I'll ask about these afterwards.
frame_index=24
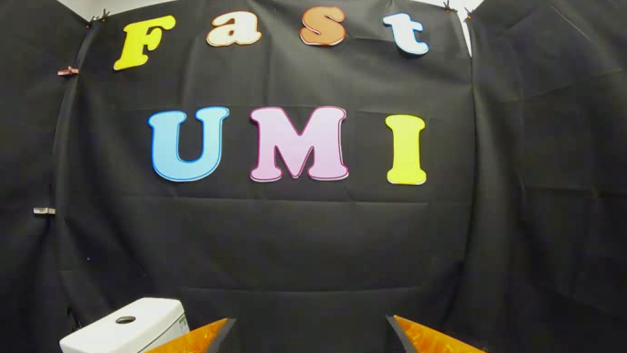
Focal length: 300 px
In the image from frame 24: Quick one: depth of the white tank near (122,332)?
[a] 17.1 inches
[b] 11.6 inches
[a] 17.1 inches
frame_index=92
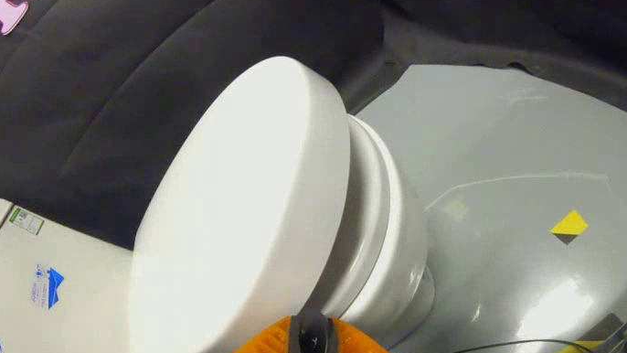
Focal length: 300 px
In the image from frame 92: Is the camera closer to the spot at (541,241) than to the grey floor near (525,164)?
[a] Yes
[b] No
[a] Yes
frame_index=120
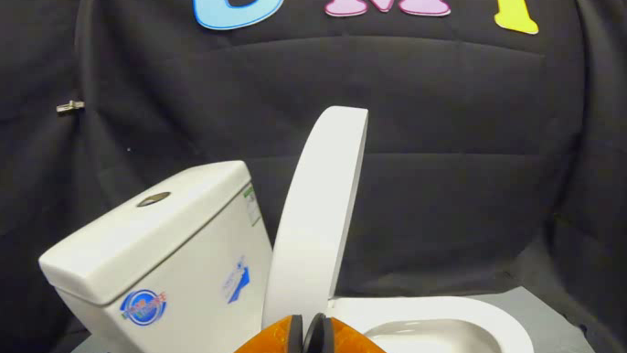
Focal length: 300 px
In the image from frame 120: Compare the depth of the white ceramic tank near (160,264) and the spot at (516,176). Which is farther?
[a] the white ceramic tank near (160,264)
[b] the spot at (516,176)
[b] the spot at (516,176)
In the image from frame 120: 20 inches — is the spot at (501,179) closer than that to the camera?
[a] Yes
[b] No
[b] No
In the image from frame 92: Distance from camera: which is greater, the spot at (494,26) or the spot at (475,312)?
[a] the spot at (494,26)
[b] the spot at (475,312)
[a] the spot at (494,26)
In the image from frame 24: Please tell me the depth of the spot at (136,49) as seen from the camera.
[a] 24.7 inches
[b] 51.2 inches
[b] 51.2 inches
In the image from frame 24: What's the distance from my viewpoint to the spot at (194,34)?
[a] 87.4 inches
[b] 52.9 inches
[b] 52.9 inches
